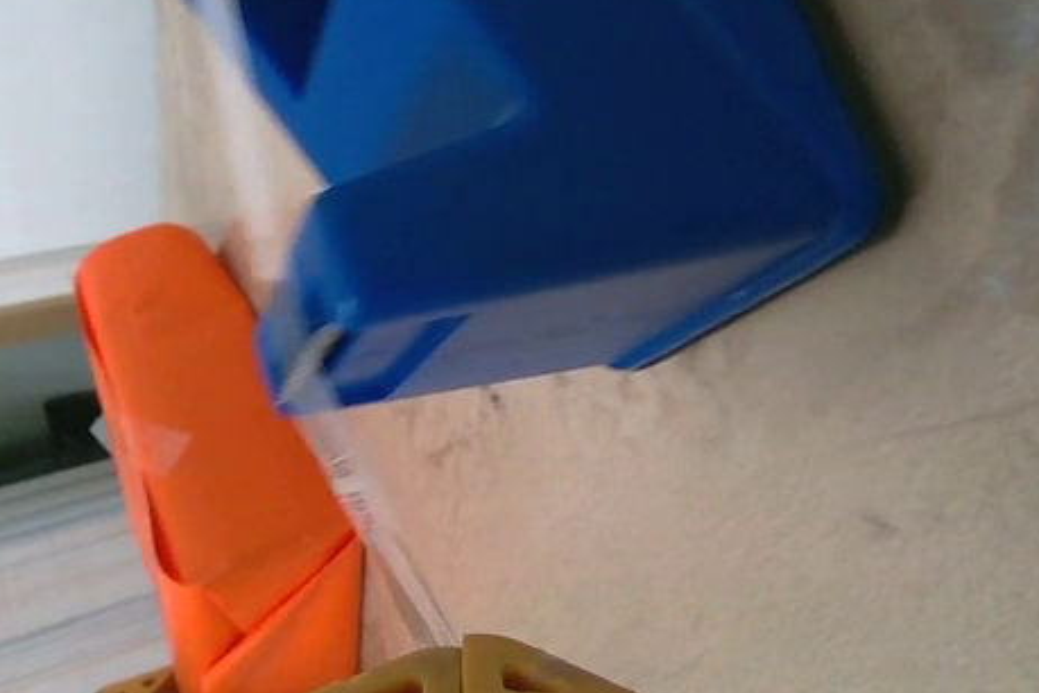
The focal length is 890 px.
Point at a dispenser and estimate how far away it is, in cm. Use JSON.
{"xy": [582, 118], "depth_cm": 9.3}
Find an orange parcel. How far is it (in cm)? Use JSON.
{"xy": [198, 458], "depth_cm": 34.2}
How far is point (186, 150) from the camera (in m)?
0.48
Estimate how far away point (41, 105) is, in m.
0.56
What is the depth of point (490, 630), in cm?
25.4
